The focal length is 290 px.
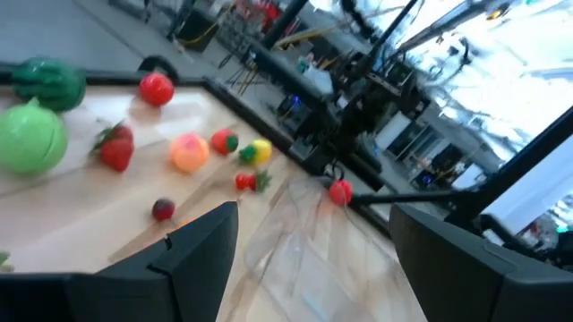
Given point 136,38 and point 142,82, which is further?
point 136,38

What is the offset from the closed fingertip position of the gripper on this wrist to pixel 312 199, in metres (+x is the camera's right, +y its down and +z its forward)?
(0.030, 0.042, 0.396)

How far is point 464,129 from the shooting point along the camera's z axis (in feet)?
11.661

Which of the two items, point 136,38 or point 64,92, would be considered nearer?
point 64,92

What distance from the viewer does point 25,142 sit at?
225 mm

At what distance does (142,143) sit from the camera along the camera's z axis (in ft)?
1.114

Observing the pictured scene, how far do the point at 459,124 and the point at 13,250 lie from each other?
13.499 feet

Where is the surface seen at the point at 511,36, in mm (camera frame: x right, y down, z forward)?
(2352, -1352, 3027)

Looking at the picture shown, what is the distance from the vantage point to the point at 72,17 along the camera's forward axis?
2210 millimetres

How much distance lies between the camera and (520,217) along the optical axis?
2.028 metres

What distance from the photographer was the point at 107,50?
2161 millimetres

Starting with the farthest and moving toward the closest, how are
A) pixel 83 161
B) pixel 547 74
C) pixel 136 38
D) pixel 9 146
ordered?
pixel 547 74 > pixel 136 38 > pixel 83 161 > pixel 9 146

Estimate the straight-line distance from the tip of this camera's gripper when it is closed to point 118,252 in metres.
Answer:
0.192

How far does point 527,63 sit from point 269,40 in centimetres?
340.1

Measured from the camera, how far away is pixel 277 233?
37.0cm

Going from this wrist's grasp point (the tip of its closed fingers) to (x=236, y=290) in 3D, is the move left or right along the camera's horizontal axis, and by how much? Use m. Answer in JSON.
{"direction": "left", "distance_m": 0.058}

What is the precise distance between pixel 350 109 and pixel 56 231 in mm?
566

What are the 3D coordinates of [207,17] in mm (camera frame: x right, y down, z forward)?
(-932, -1677, 3288)

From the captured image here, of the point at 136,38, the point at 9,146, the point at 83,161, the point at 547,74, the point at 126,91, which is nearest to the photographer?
the point at 9,146

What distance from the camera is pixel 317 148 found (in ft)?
2.307

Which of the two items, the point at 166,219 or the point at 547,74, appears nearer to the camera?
the point at 166,219

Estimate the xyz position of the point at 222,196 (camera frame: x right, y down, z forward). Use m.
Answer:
(-0.082, 0.040, 0.359)

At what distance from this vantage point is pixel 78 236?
0.216 meters

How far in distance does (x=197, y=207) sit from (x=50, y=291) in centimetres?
29.3

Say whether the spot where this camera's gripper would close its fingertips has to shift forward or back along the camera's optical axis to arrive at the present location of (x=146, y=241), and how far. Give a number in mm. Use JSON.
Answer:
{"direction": "forward", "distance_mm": 138}

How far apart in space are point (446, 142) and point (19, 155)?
3.950m

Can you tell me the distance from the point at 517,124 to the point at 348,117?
371.2 centimetres
